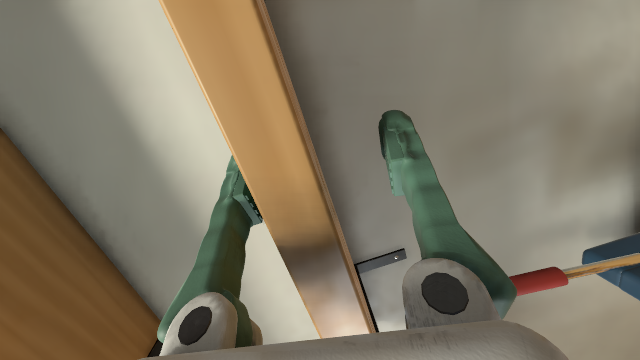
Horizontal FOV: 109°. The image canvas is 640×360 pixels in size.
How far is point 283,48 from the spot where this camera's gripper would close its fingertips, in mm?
248

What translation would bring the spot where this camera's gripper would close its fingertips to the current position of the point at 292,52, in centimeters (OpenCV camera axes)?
(-3.7, -16.1, 18.1)

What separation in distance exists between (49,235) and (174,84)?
0.283 m

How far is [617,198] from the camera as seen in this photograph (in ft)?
1.484

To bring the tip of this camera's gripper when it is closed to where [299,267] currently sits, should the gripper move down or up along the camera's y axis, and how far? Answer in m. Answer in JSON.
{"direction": "down", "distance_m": 0.053}

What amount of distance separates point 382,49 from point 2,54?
492 mm

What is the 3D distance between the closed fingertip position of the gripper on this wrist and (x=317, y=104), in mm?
229

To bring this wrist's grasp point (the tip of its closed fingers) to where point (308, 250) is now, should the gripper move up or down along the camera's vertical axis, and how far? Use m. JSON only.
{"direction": "down", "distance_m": 0.045}

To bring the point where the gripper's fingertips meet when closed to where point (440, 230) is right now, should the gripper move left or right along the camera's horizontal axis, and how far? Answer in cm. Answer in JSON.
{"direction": "right", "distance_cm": 3.5}

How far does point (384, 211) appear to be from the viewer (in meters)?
0.415

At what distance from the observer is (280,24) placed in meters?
0.303

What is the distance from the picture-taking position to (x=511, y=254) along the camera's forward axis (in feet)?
1.569

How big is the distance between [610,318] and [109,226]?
1143 mm

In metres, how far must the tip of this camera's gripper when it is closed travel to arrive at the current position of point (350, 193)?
0.270

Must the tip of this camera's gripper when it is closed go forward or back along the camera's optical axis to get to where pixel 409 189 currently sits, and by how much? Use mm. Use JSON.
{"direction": "back", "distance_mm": 47}

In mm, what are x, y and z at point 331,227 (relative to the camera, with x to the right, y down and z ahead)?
(5, 19, 92)

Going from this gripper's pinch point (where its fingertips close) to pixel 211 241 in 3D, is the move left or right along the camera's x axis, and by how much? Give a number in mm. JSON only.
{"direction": "left", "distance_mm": 41}

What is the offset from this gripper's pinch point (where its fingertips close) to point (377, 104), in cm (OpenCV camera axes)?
(8.9, -10.0, 21.5)

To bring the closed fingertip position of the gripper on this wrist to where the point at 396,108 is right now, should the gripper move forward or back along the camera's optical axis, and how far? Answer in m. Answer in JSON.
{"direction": "forward", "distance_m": 0.219}

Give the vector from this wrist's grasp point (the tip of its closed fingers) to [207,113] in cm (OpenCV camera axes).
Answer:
(-16.3, -8.1, 19.8)
